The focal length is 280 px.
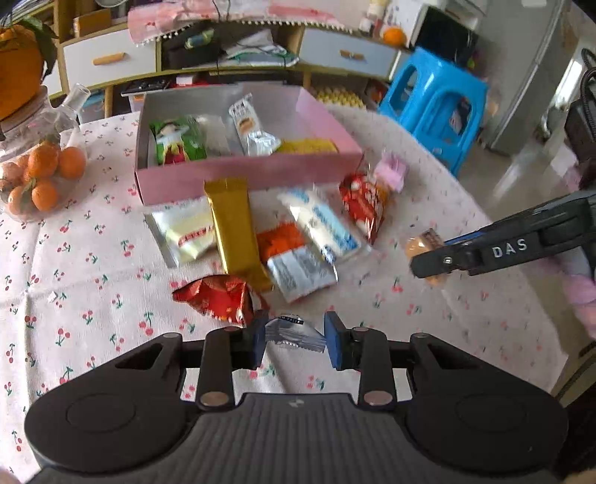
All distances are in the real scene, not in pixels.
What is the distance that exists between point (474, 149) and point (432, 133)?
1.994ft

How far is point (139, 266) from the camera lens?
0.686 feet

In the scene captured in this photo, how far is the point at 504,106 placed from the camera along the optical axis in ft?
3.943

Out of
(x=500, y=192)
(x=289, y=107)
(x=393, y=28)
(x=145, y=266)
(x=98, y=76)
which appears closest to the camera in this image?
(x=145, y=266)

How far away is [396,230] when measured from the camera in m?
0.302

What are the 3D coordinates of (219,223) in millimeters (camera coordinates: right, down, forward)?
(-62, -25, 223)

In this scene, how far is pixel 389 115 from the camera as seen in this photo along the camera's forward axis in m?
0.987

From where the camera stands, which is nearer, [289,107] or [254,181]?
[254,181]

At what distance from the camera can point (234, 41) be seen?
845mm

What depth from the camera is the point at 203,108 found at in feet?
1.180

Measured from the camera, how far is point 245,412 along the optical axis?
55 mm

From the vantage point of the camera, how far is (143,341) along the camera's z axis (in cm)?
17.6

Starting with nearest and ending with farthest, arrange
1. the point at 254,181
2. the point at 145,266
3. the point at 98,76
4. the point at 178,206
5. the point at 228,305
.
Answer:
the point at 228,305 < the point at 145,266 < the point at 178,206 < the point at 254,181 < the point at 98,76

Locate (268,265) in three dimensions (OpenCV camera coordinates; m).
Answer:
(-0.022, 0.010, 0.230)

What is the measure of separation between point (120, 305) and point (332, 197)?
0.800 feet

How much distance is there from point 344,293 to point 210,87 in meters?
0.339

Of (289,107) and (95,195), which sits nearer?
(95,195)

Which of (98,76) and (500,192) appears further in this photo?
(500,192)

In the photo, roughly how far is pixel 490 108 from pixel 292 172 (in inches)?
71.40

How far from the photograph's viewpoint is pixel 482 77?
3.710ft

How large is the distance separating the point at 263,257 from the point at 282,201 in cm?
8.0

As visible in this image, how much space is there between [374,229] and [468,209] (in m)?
0.207

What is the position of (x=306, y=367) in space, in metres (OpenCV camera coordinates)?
(0.008, 0.084, 0.193)
